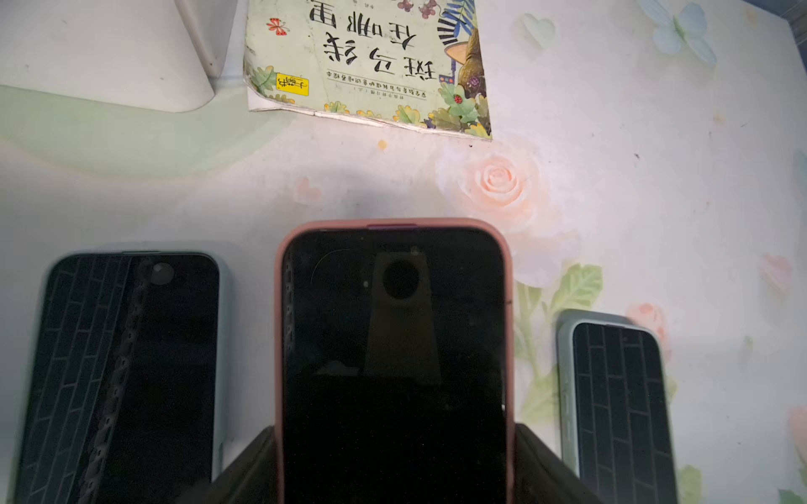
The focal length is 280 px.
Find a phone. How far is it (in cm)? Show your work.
Pixel: (365, 289)
Edge pixels: (276, 361), (512, 361)
Span in the image = 512 - 276 = 236 px
Actual span ~ 6.9 cm
Depth = focal length * actual span / span in the image = 280 * 6.9 / 236 = 8.2 cm
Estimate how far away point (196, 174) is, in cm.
15.7
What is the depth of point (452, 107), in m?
0.206
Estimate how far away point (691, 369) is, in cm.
21.1
